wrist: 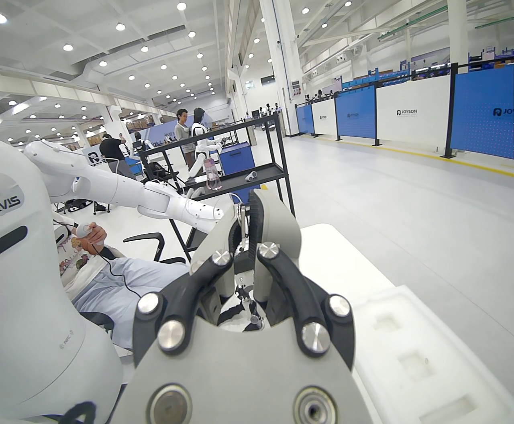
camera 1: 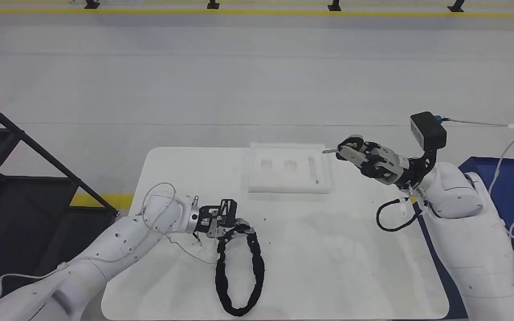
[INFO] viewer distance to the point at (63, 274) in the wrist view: 0.69m
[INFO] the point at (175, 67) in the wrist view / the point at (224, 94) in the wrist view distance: 1.69m
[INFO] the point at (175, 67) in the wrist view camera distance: 5.89m
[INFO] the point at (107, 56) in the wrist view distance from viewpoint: 4.43m
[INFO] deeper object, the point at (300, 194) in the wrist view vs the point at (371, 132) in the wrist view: The point at (371, 132) in the wrist view
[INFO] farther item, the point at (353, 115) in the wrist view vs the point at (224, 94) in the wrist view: The point at (224, 94) in the wrist view
